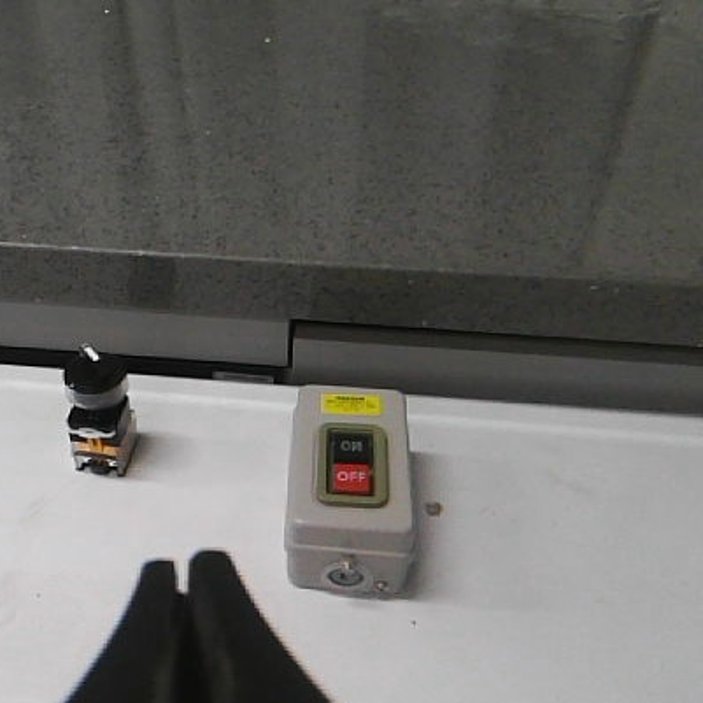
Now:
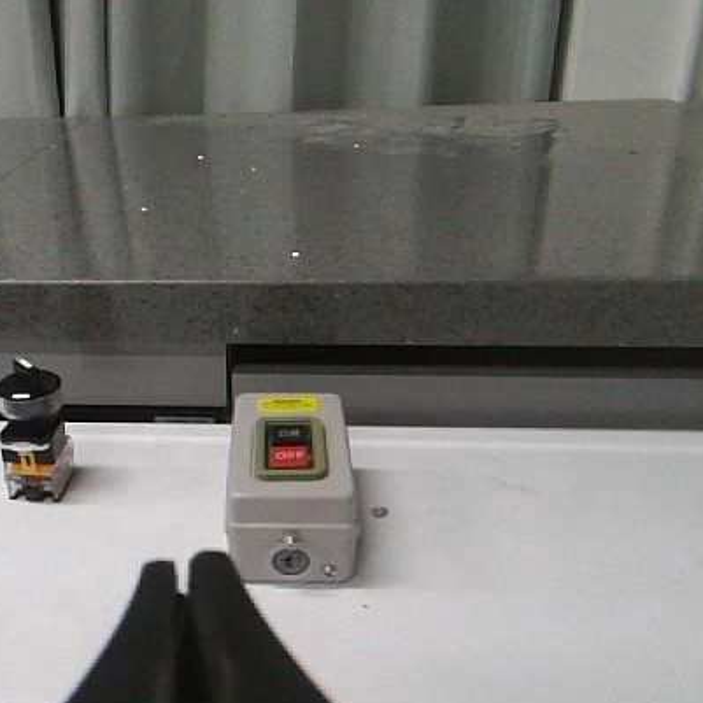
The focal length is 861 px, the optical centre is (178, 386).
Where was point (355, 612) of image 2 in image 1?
[403, 628]
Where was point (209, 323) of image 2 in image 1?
[274, 299]
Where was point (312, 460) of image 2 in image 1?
[373, 484]
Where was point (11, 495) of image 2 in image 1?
[78, 466]
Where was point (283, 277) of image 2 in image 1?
[354, 259]
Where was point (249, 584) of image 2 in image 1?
[304, 588]
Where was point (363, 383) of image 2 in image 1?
[428, 353]
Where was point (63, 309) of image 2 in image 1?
[128, 277]
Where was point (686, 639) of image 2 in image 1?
out of view
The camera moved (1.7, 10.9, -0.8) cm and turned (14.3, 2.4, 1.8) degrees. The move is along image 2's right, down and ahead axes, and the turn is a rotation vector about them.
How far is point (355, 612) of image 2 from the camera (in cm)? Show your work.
Match in image 1: (403, 628)
Lens distortion: small
With the camera's turn undone = (403, 628) rotated by (-14.3, -2.4, -1.8) degrees = (399, 871)
Parallax in y = 871 - 612 = 259 px
Pixels from centre = 871 - 386 = 485 px
Depth = (focal length * move down - pixels from centre * move ahead) / parallax = (861 * 10.9 - 485 * (-0.8)) / 259 = (9384.9 - (-388)) / 259 = 9772.9 / 259 = 37.7 cm
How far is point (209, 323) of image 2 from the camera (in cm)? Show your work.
Match in image 1: (274, 299)
Lens distortion: small
With the camera's turn undone = (274, 299) rotated by (-14.3, -2.4, -1.8) degrees = (239, 513)
Parallax in y = 513 - 323 = 190 px
Pixels from centre = 513 - 386 = 127 px
Depth = (focal length * move down - pixels from centre * move ahead) / parallax = (861 * 10.9 - 127 * (-0.8)) / 190 = (9384.9 - (-101.6)) / 190 = 9486.5 / 190 = 49.9 cm
